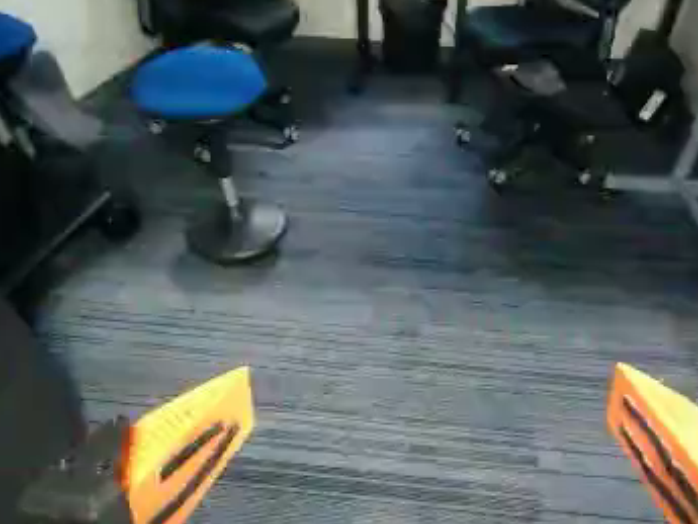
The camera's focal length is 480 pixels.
What's the depth of pixel (359, 158) in this frame (feet)? Roughly is fine. Don't use digits.
Seven feet.
What's the distance to pixel (29, 17) from the camera position (feet)? Roughly is fine. Don't use digits.
Seven feet.
Tell me the distance from the viewpoint to pixel (664, 17). (in feet) Roughly is fine. Don't use digits.
Eight feet.
Pixel (122, 346) or pixel (100, 55): which one is farther away from the camera?
Pixel (100, 55).
Tell me the distance from the viewpoint to pixel (21, 259). (in feet) Roughly is fine. Don't use digits.
Five feet.
Along the viewing direction, how far away is pixel (620, 314) (feet)? Roughly is fine. Don't use digits.
Four feet.
